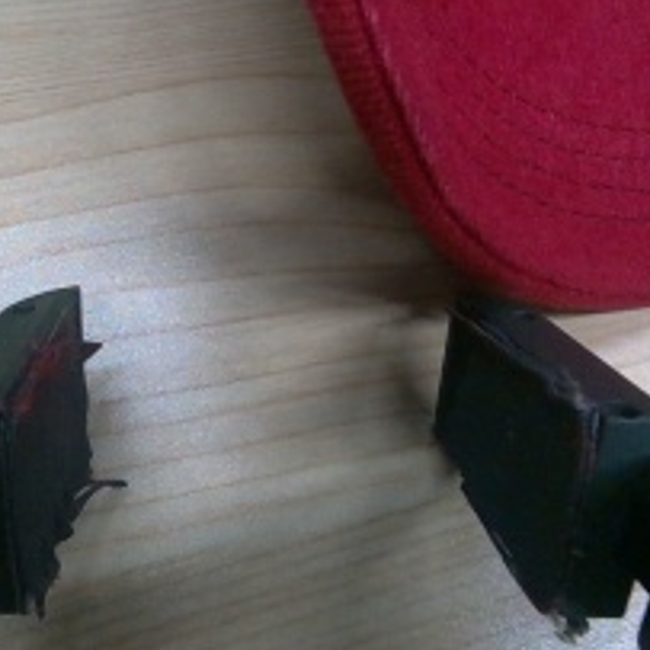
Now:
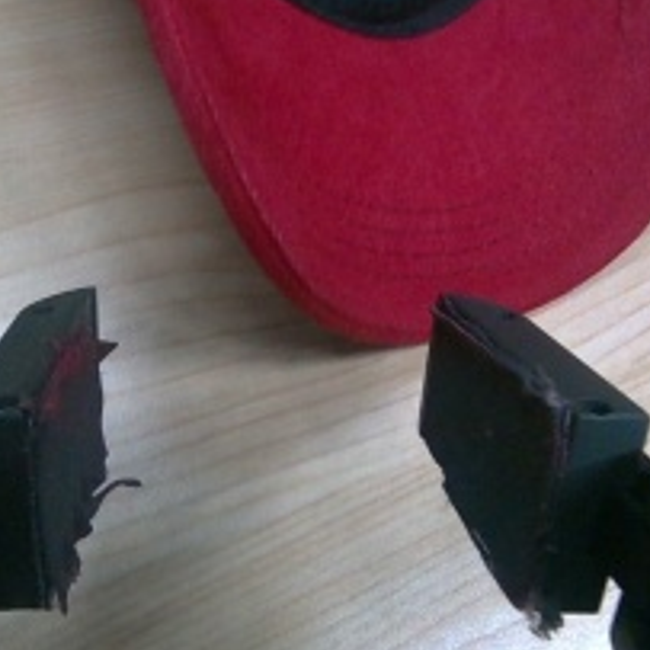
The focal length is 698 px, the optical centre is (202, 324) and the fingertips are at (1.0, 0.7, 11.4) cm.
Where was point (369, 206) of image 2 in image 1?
[537, 107]
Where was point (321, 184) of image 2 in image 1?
[472, 60]
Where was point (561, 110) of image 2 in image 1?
out of view
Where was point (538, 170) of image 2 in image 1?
out of view
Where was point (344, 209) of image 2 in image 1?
[500, 103]
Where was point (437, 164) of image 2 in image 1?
[639, 67]
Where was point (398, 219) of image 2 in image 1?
[576, 133]
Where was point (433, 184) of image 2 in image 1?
[631, 93]
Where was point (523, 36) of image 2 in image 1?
out of view
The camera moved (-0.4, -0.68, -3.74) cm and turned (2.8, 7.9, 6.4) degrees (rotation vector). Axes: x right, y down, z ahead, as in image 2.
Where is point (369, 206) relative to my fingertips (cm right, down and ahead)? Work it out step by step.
In image 1: (537, 107)
Lens distortion: small
Without the rotation = (537, 107) rotated by (-2.8, -7.9, -6.4) degrees = (399, 126)
Parallax in y = 126 - 206 = -80 px
Pixels from centre = 126 - 324 = -198 px
Depth = (focal length * move down - pixels from centre * move ahead) / parallax = (698 * (-0.68) - (-198) * (-3.74)) / (-80) = (-474.64 - 740.52) / (-80) = -1215.16 / (-80) = 15.2 cm
Right of the camera = (x - centre x) * depth / focal length = (369 - 202) * 15.2 / 698 = 3.6 cm
Down from the camera = (y - centre y) * depth / focal length = (206 - 324) * 15.2 / 698 = -2.6 cm
Offset = (right, down, depth) - fingertips = (3.6, -2.6, 15.2) - (1.0, 0.7, 11.4) = (2.6, -3.3, 3.8) cm
If I closed now, would that point be between the fingertips? no
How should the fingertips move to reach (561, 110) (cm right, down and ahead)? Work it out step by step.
In image 1: out of view, so can't triangulate
Depth ~ 18.0 cm
Right of the camera ~ 9.4 cm
Down from the camera ~ -5.6 cm
Offset = (right, down, depth) - fingertips = (9.4, -5.6, 18.0) - (1.0, 0.7, 11.4) = (8.4, -6.3, 6.6) cm
If I closed now, would that point be between the fingertips? no
